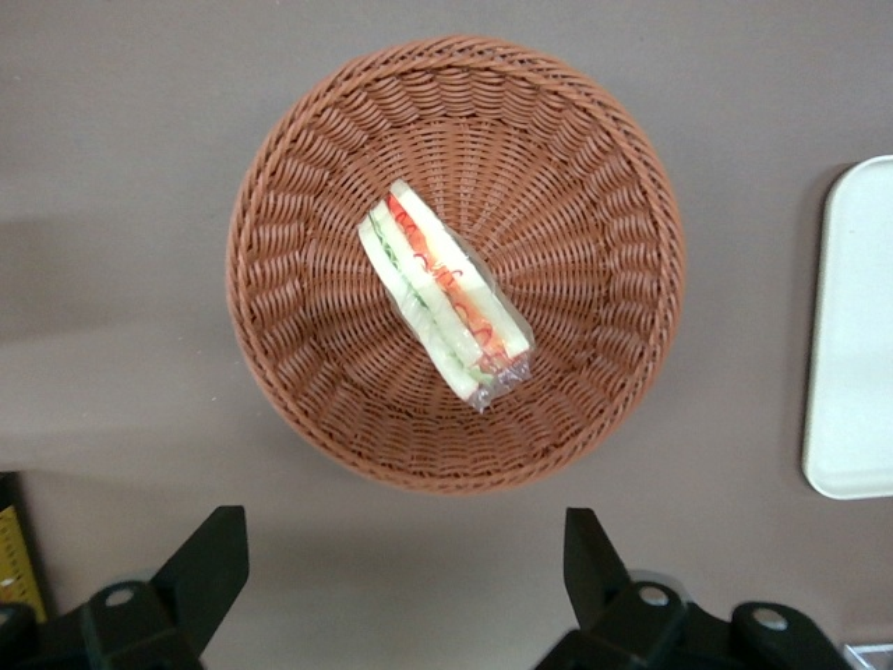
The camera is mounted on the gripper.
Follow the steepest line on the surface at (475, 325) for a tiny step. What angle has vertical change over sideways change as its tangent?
about 37 degrees

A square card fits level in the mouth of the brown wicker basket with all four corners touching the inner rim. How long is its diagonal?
about 27.3 cm

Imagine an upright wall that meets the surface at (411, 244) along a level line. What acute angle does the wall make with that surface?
about 43 degrees

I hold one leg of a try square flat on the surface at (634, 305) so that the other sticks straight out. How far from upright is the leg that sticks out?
about 66 degrees

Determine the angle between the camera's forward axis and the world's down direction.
about 14 degrees

